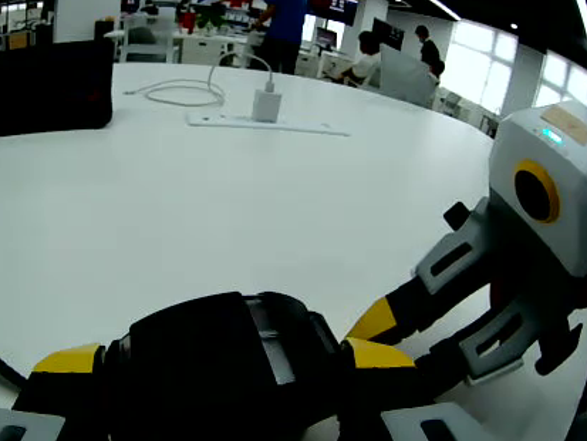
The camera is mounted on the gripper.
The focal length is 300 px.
What depth would a depth sensor at the camera report for the tape measure at (226, 386)? I need it in centimetres.

Around 6.3 centimetres.

Is the gap between the camera and the point at (387, 57) smaller than 67 centimetres? (yes/no)

No.

Depth check: which is nearer the camera, the point at (270, 191) or the point at (182, 263)?

The point at (182, 263).

depth of the point at (169, 276)
I need it in centimetres.

Around 19.0 centimetres.

Which is closest to the camera between the point at (112, 134) and the point at (319, 36)?

The point at (112, 134).

The point at (34, 276) is how far from the camera? I need it in centimetres.

Around 14.7 centimetres.

